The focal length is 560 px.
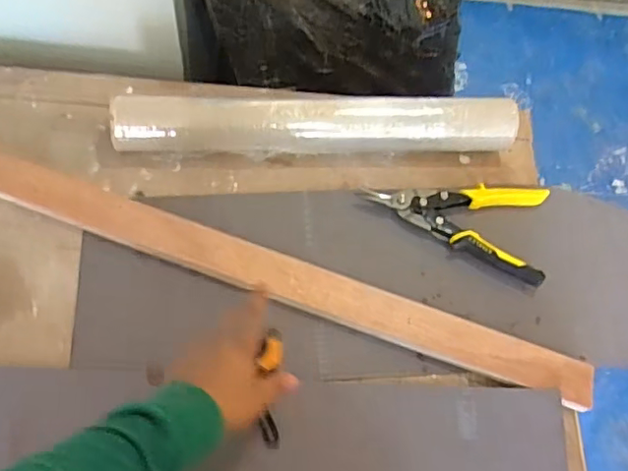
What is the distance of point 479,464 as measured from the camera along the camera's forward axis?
0.590 m

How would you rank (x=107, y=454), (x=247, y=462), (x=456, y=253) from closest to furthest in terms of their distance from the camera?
(x=107, y=454) < (x=247, y=462) < (x=456, y=253)

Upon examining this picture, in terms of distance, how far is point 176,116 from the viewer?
0.723 m

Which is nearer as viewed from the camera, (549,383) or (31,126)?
(549,383)

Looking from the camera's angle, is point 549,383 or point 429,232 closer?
point 549,383

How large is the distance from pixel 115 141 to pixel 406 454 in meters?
0.513

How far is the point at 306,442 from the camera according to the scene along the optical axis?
590 mm

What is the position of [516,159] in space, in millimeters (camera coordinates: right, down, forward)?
(282, -104, 813)

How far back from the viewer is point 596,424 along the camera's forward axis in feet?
4.771

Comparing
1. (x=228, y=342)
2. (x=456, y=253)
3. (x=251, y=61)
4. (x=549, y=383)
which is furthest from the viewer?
(x=251, y=61)

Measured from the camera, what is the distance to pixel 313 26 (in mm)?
819

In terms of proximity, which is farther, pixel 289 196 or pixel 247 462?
pixel 289 196

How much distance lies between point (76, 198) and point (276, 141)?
0.263m

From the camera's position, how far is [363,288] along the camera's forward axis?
662 millimetres

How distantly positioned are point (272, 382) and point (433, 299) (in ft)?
0.835

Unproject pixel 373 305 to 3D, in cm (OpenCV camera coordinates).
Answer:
(6.9, 8.3, 65.4)

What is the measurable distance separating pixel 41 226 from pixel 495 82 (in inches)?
69.77

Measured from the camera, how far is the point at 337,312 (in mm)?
646

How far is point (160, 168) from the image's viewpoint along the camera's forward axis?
0.742 metres

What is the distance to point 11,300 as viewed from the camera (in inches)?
24.68

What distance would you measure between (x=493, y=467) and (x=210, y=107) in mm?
540

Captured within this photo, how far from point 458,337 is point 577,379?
5.20 inches

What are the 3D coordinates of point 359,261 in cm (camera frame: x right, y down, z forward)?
(5.6, 3.3, 70.1)
